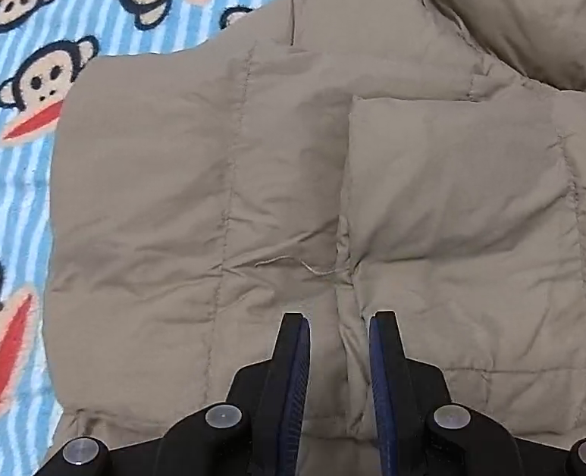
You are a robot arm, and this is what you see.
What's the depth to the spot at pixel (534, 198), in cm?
about 16.4 cm
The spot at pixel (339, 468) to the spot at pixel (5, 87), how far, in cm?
about 29.8 cm
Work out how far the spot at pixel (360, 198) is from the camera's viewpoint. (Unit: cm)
about 17.3 cm
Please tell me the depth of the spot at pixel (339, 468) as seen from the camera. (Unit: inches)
about 6.4 in
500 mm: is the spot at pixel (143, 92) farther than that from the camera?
no
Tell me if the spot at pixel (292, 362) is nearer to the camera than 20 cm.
yes
